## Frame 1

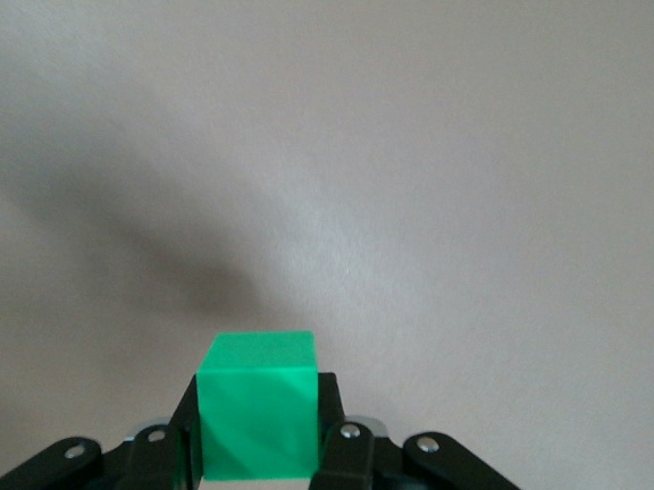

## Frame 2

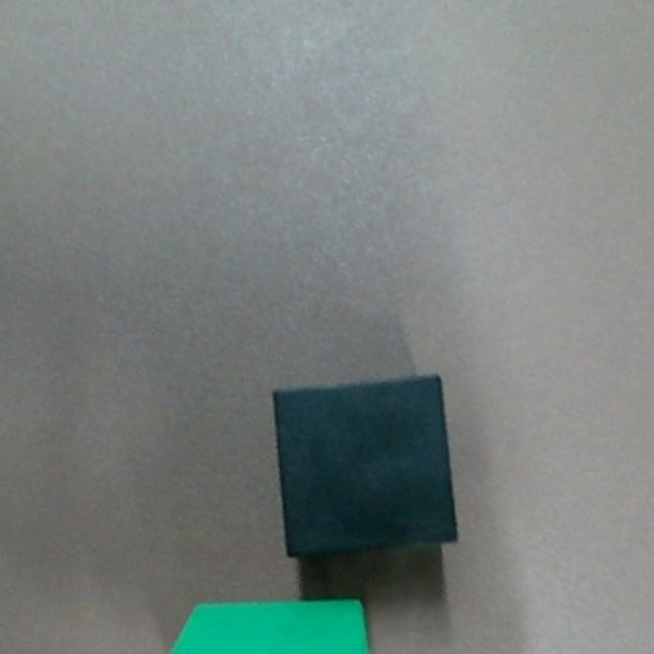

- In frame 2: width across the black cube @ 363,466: 3.3 cm
